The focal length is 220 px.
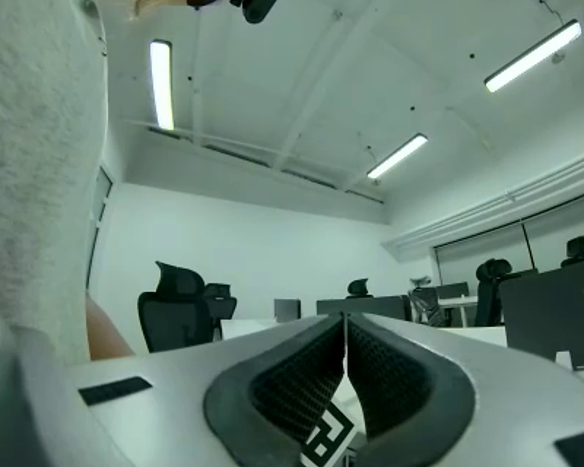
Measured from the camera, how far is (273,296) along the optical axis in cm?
320.7

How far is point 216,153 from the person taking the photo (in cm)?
353.5

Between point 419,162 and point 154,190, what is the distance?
4.37 m

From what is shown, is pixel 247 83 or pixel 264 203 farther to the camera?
pixel 264 203

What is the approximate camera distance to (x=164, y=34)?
1.89 meters

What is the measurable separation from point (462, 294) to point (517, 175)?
2141 millimetres

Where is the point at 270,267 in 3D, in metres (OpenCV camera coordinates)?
(-0.315, 0.506, 3.326)

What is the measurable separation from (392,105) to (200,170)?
3028 mm

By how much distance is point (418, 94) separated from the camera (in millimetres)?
2183

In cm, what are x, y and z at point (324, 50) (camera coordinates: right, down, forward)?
(26.9, -197.3, 188.5)

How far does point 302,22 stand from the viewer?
166.2 cm

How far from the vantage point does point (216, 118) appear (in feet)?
10.23

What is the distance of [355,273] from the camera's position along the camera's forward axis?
12.466 ft

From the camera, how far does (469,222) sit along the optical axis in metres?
2.83

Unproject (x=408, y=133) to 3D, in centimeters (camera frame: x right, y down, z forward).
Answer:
(176.4, -154.0, 285.4)

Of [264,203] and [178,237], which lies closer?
[178,237]

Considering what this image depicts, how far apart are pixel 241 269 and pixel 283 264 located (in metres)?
0.63

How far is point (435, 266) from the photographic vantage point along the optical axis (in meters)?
3.73

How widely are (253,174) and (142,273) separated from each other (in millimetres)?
2208

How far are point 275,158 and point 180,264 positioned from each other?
7.390 ft
